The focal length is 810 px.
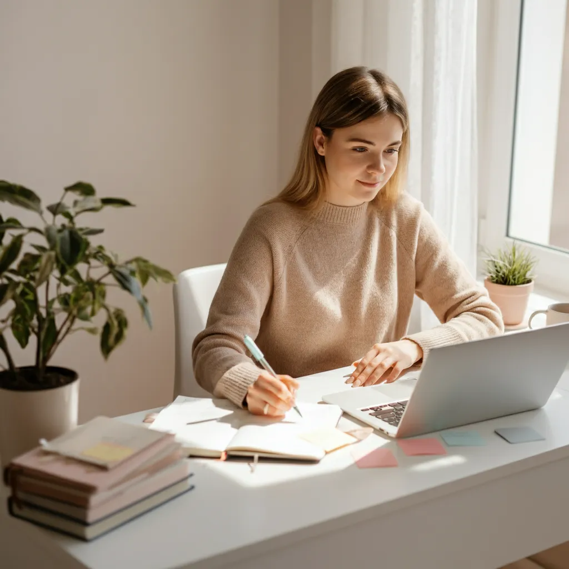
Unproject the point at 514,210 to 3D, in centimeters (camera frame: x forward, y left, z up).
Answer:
(254, -72, 23)

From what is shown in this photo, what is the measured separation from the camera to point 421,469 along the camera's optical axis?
121cm

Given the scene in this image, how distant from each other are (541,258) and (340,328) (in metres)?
0.85

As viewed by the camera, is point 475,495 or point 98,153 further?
point 98,153

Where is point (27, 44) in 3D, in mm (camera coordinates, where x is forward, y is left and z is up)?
(2312, 733, 686)

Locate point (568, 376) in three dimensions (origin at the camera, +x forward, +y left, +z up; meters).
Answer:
(1.65, -0.58, -0.19)

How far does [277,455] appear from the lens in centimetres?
124

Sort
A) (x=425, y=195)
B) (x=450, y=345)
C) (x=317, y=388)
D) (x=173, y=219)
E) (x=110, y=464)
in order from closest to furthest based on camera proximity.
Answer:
1. (x=110, y=464)
2. (x=450, y=345)
3. (x=317, y=388)
4. (x=425, y=195)
5. (x=173, y=219)

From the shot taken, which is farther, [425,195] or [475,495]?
[425,195]

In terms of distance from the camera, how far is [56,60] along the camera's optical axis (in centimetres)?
236

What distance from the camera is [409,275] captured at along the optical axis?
6.39 ft

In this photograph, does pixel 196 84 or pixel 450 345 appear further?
pixel 196 84

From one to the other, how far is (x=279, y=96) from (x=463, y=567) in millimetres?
1902

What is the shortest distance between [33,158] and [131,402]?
0.87 metres

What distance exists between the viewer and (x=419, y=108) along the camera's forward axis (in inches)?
86.4

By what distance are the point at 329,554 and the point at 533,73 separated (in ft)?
5.83

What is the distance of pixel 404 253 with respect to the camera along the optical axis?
6.35 ft

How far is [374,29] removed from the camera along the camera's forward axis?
2.27 m

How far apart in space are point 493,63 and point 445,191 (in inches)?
20.9

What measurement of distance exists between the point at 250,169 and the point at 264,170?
0.05 m

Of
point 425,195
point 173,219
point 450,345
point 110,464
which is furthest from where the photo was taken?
point 173,219

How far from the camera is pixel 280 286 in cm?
180

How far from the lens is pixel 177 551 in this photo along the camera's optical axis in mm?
987
